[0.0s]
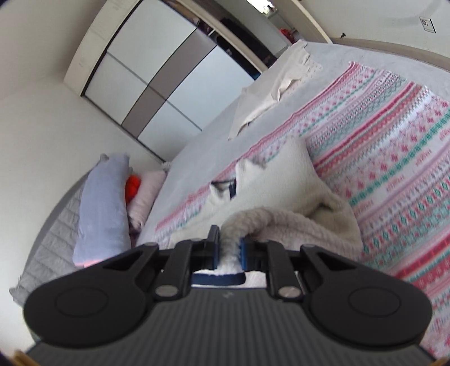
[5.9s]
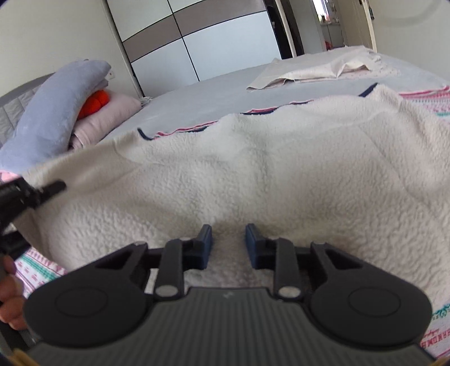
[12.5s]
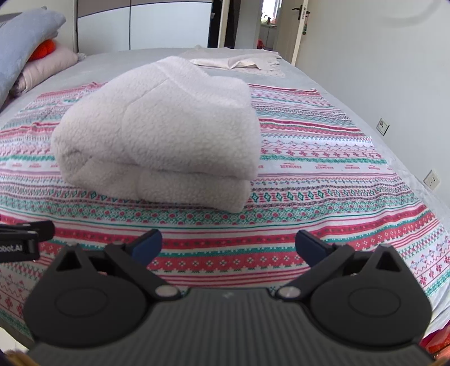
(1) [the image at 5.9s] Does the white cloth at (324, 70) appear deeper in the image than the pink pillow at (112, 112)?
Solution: No
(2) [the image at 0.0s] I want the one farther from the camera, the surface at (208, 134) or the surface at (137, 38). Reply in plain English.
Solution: The surface at (137, 38) lies farther out.
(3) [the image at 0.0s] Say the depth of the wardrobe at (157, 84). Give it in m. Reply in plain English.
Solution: 2.11 m from the camera.
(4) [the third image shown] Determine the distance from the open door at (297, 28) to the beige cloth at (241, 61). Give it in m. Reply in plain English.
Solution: That's roughly 1.44 m.
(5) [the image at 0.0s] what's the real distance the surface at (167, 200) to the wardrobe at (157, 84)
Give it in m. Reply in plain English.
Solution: 1.58 m or so.
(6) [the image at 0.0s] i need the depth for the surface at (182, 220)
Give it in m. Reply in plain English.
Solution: 0.85 m or so.
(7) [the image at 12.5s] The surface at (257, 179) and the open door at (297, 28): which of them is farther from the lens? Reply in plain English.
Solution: The open door at (297, 28) is further away.
